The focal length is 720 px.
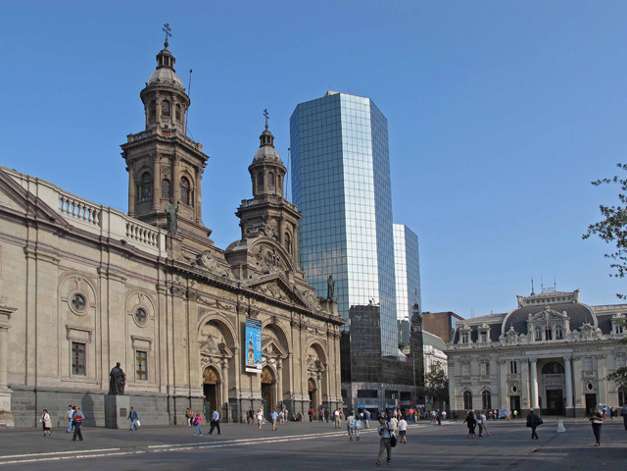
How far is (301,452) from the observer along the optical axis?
89.6 ft

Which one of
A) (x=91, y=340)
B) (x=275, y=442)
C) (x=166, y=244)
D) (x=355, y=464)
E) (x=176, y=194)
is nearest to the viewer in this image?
(x=355, y=464)

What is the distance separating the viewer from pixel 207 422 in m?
52.0

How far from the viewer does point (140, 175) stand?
6262cm

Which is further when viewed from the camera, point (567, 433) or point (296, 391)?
point (296, 391)

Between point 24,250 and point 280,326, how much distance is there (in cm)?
3213

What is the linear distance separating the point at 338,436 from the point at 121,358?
13.9m

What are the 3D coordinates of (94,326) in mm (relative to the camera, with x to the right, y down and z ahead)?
(-12692, 5253, 41656)

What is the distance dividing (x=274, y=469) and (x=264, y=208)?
196 ft

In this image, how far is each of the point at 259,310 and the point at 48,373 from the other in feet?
85.8

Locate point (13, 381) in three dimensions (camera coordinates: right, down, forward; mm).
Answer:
(-14702, 7123, 35188)

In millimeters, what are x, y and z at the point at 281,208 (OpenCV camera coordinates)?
(-3514, -2973, 79312)

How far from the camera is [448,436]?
140 feet

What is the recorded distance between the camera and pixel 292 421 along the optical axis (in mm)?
64125

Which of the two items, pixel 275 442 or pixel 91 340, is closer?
pixel 275 442

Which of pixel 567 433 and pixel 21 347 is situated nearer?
pixel 21 347

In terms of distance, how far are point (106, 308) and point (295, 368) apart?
1135 inches

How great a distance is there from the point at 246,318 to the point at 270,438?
2278 centimetres

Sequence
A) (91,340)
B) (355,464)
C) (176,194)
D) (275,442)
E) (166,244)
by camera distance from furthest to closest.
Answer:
(176,194), (166,244), (91,340), (275,442), (355,464)

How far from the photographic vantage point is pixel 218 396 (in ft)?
186

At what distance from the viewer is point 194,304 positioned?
51.9m

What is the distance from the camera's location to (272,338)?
65.2 meters

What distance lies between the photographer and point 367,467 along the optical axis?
2120 centimetres
